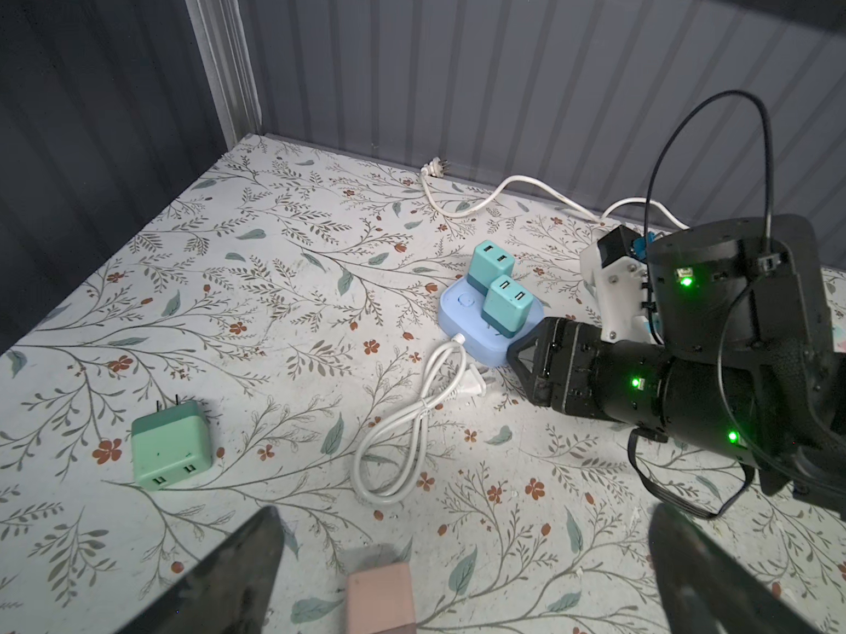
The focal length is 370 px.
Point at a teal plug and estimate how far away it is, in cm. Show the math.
Pixel: (170, 435)
Endpoints: (157, 411), (181, 480)
Apparent size = sqrt((181 - 157)^2 + (480 - 411)^2) = 73 px
Physical size: about 5.0 cm
Depth = focal length * physical size / apparent size = 370 * 5.0 / 73 = 25.3 cm
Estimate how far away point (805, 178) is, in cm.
57.8
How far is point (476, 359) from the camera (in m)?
0.385
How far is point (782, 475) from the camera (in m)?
0.182
